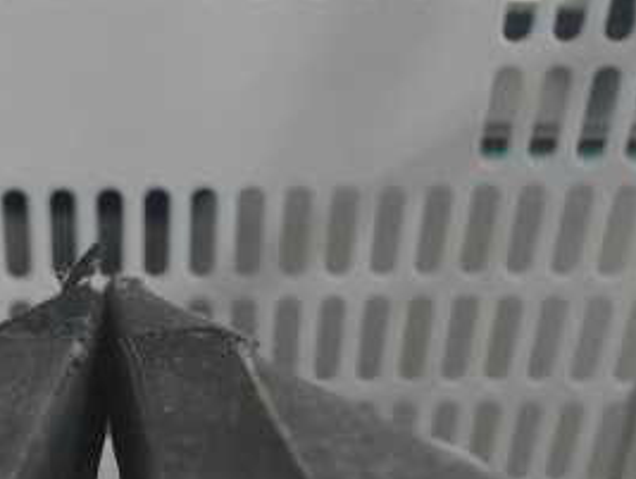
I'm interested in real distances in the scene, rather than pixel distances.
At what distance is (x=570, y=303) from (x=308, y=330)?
0.092 meters

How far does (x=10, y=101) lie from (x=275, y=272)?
0.111m

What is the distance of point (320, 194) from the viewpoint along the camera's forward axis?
0.484m

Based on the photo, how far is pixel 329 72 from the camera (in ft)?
1.495

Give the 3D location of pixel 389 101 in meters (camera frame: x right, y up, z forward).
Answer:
(0.021, 0.042, 0.465)

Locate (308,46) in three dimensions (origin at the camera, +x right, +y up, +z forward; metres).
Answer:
(-0.003, 0.057, 0.449)

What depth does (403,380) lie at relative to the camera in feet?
1.785

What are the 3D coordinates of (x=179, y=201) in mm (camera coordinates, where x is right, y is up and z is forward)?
(-43, 12, 477)

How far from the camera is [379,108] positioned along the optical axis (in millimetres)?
467

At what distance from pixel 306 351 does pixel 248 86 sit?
0.365ft

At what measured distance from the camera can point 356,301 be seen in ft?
1.703

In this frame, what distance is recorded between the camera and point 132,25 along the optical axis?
434mm

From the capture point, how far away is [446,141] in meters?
0.478

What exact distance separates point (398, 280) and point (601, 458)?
4.65 inches

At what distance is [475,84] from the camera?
46.5 cm

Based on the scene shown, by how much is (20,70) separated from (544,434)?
0.803 ft

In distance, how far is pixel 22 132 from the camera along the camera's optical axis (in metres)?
0.451

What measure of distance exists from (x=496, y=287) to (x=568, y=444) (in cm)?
8.3
